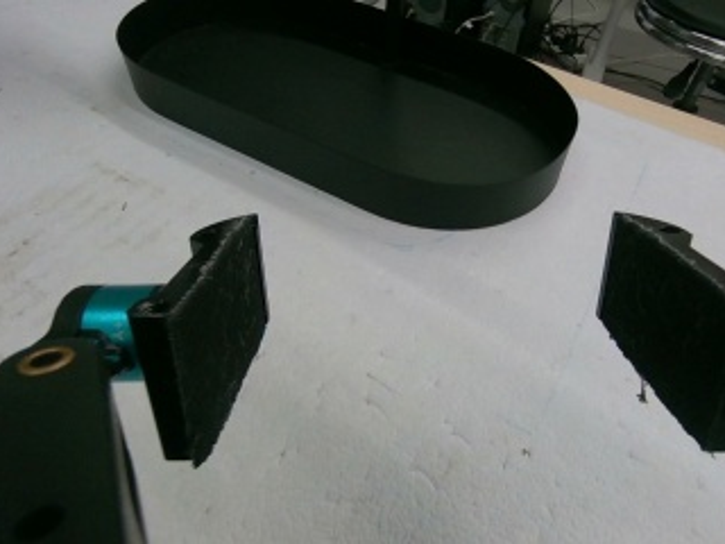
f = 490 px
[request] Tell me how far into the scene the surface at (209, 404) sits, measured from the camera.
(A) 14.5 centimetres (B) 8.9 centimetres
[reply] (B) 8.9 centimetres
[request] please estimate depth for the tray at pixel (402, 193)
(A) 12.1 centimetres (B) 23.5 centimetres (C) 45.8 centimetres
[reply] (B) 23.5 centimetres
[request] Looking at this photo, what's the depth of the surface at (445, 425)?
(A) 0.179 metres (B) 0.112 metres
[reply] (A) 0.179 metres
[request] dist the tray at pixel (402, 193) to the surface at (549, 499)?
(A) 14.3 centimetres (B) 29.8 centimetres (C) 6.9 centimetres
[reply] (A) 14.3 centimetres
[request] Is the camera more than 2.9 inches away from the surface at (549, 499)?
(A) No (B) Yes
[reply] (B) Yes
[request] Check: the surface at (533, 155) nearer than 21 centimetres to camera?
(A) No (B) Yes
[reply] (A) No
